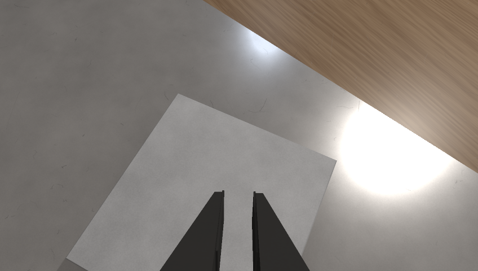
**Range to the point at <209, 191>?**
23.1 cm.

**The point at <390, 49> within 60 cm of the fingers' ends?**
Yes.

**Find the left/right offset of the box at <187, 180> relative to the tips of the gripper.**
3.9 cm left.

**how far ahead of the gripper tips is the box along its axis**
8.8 cm.

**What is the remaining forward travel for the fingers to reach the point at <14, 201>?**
9.8 cm.

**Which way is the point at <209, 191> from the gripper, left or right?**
Left.

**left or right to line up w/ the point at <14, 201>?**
Left.

